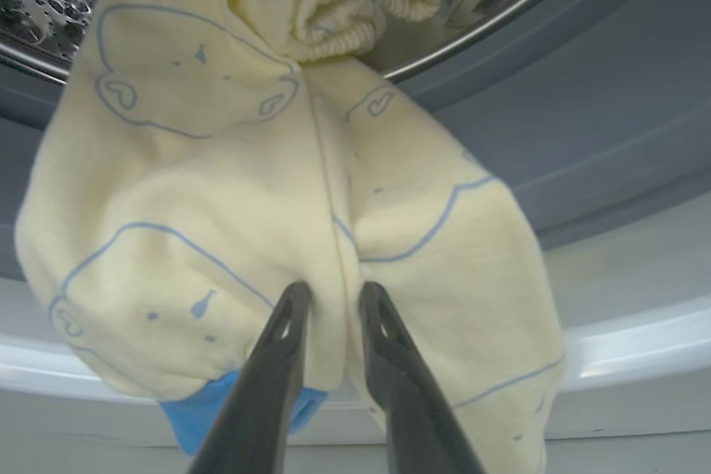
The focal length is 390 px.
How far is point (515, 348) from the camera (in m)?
0.11
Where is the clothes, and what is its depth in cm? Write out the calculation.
Pixel: (210, 277)
Opposite edges: (34, 164), (537, 243)
Span in pixels = sqrt((537 - 34)**2 + (243 - 164)**2) = 509 px
True span ~ 12.8 cm
Distance from the camera = focal length * true span / span in pixels = 390 * 12.8 / 509 = 9.8 cm
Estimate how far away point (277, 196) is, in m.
0.10
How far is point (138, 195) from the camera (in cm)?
10.2
